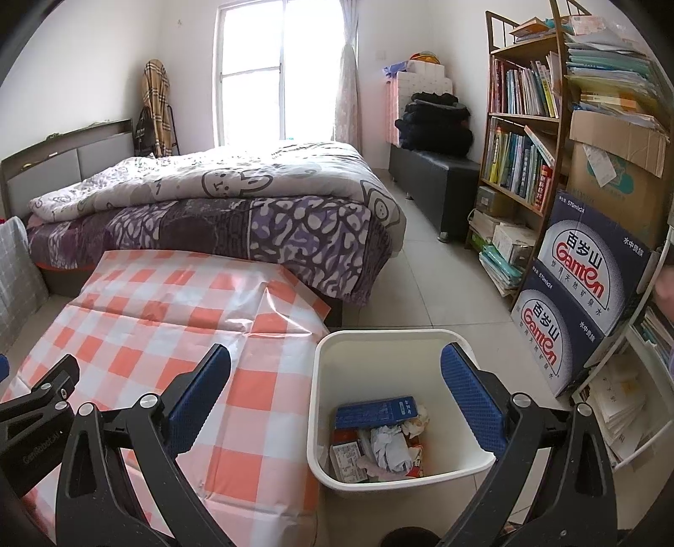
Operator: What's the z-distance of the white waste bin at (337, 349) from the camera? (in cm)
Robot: Relative to the camera, the white waste bin at (337, 349) sits at a depth of 37.2 cm.
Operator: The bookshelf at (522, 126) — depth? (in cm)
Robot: The bookshelf at (522, 126) sits 69.0 cm from the camera.
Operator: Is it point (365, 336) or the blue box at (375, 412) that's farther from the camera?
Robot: Between the blue box at (375, 412) and point (365, 336), the one that lies farther from the camera is the blue box at (375, 412).
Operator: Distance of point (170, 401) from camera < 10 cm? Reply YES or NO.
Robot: YES
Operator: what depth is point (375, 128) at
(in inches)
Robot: Point (375, 128) sits 86.9 in from the camera.
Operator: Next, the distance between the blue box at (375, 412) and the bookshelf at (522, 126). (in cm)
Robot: From the blue box at (375, 412) to the bookshelf at (522, 126) it is 108.8 cm.
